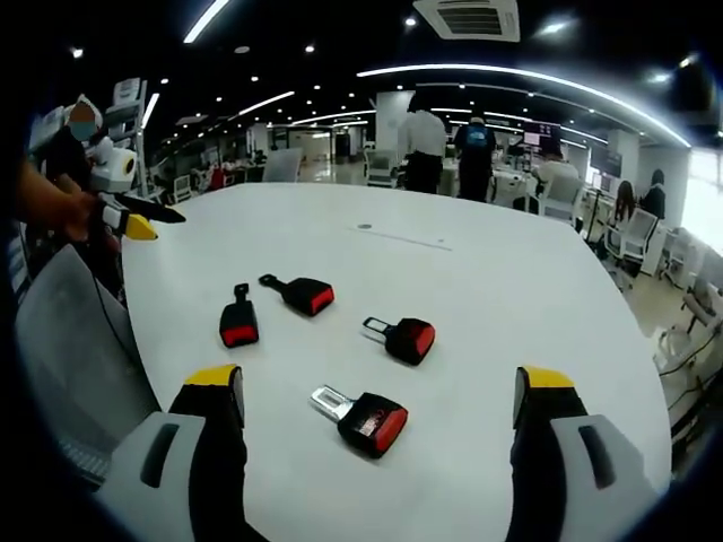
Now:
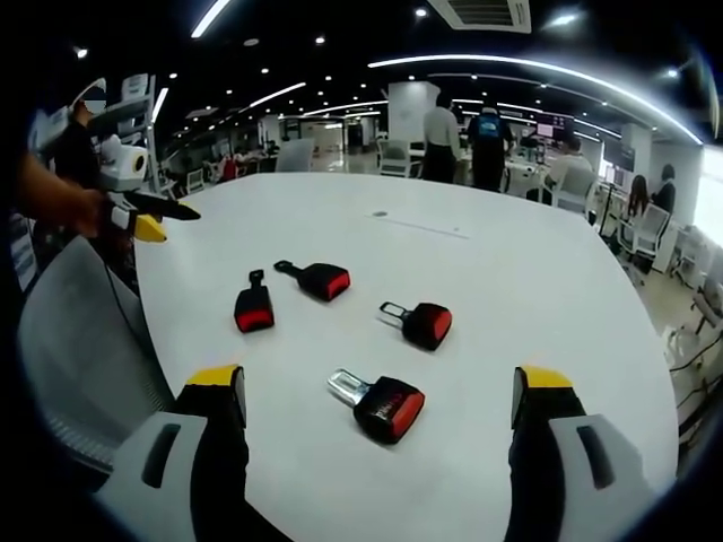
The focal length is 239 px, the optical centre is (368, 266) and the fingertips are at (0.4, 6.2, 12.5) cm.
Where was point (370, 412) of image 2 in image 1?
[354, 428]
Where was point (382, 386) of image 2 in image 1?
[365, 402]
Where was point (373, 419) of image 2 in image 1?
[357, 434]
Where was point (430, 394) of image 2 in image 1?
[413, 410]
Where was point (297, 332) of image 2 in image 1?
[282, 347]
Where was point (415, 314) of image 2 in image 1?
[398, 329]
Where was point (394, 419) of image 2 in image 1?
[378, 435]
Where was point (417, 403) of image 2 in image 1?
[400, 419]
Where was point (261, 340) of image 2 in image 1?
[246, 355]
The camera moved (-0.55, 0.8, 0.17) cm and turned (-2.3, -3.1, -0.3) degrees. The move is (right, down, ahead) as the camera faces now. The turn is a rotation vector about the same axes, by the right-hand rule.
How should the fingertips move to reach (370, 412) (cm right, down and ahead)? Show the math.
Same point in image 1: (354, 428)
Lens distortion: too large to triangulate
Depth ≈ 16.6 cm
Right of the camera ≈ 0.2 cm
Down from the camera ≈ 11.8 cm
Offset = (right, down, depth) - fingertips = (0.2, 11.8, 16.6) - (0.4, 6.2, 12.5) = (-0.2, 5.6, 4.1) cm
Between the fingers? no
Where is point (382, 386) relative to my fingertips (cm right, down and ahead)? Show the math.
Same point in image 1: (365, 402)
Lens distortion: too large to triangulate
Depth ≈ 18.6 cm
Right of the camera ≈ 1.2 cm
Down from the camera ≈ 10.3 cm
Offset = (right, down, depth) - fingertips = (1.2, 10.3, 18.6) - (0.4, 6.2, 12.5) = (0.8, 4.1, 6.1) cm
Between the fingers? no
